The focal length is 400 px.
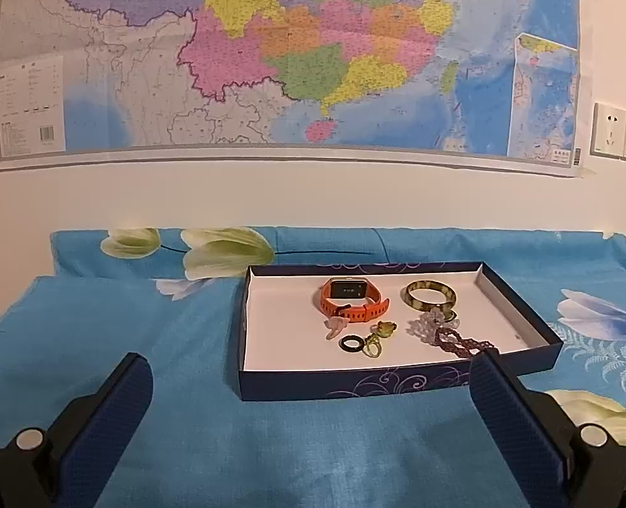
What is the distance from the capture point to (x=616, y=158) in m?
0.531

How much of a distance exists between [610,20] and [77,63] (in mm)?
838

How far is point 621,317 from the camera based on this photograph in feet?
1.286

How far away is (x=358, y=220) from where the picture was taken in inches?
21.25

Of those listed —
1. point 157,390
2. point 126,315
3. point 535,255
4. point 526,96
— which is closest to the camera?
point 157,390

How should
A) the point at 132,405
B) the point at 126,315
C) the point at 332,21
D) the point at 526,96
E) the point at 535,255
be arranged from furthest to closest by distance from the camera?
the point at 535,255 > the point at 526,96 > the point at 332,21 > the point at 126,315 > the point at 132,405

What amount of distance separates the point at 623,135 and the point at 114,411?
2.529 feet

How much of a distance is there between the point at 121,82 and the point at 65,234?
0.231m

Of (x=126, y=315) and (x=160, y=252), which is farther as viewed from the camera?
(x=160, y=252)

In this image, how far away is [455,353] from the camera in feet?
1.168

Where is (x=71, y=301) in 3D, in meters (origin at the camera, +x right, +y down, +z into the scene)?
(-0.282, 0.058, 0.400)

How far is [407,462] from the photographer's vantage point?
243 mm

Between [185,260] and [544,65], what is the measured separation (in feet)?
1.948

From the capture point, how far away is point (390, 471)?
0.237 meters

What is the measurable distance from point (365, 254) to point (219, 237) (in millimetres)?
195

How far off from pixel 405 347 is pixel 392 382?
0.071 metres

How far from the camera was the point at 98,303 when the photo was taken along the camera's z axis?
40.3cm

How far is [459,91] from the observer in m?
0.478

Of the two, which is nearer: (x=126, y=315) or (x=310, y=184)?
(x=126, y=315)

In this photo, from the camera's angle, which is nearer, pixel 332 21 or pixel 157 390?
pixel 157 390

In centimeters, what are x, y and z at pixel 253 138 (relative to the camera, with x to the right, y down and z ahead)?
(-7.6, -14.7, 48.6)

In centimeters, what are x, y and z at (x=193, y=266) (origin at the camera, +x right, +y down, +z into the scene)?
(-16.0, 1.7, 51.3)

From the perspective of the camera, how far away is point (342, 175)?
1.687ft
